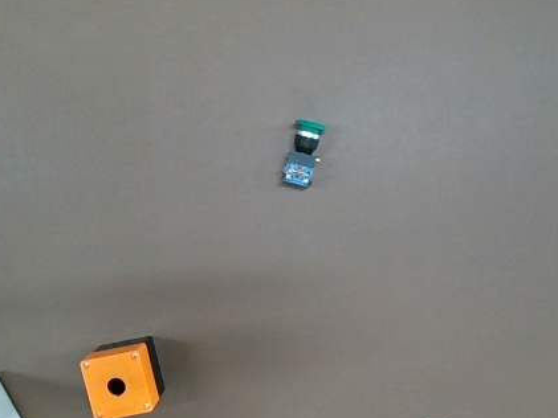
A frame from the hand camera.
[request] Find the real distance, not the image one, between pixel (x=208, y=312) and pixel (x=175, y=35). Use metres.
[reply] 0.350 m
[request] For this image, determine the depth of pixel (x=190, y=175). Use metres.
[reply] 0.658 m
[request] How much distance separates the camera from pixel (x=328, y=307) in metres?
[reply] 0.661 m
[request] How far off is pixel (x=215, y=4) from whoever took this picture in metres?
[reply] 0.647 m
